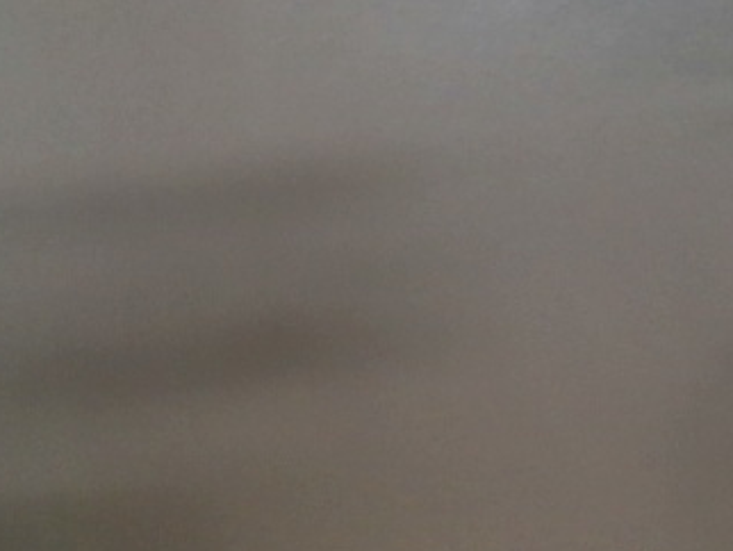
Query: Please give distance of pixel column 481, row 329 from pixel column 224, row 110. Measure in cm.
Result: Pixel column 481, row 329 and pixel column 224, row 110 sit about 21.1 cm from each other.
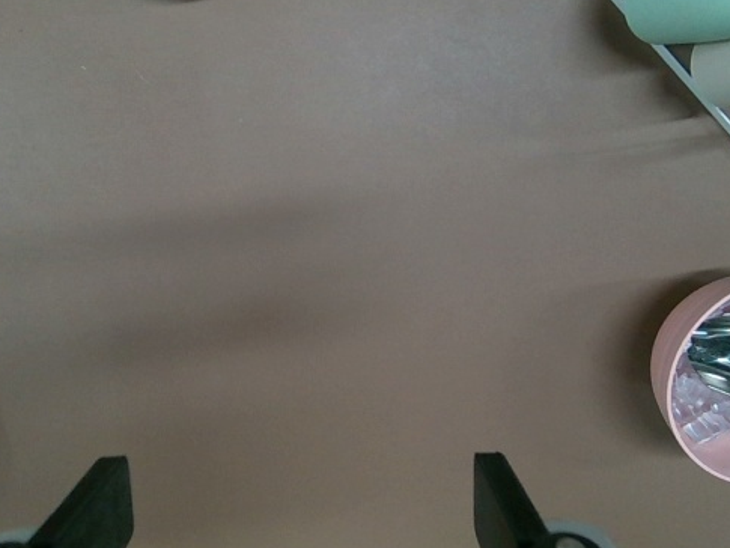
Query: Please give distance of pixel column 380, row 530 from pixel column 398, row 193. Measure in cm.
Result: Pixel column 380, row 530 and pixel column 398, row 193 sit about 36.4 cm from each other.
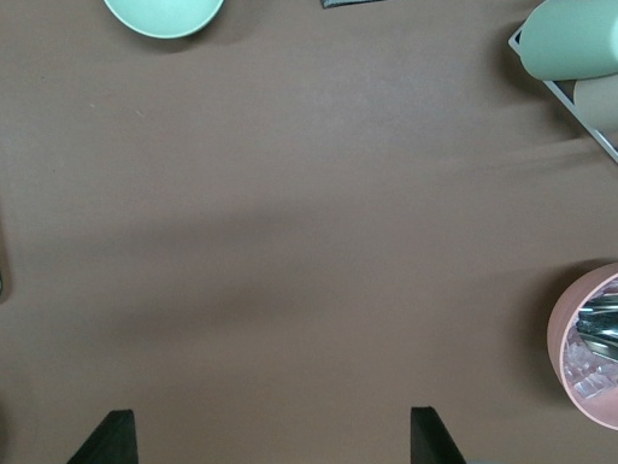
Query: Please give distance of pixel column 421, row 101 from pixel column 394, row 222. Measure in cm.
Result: Pixel column 421, row 101 and pixel column 394, row 222 sit about 14.2 cm from each other.
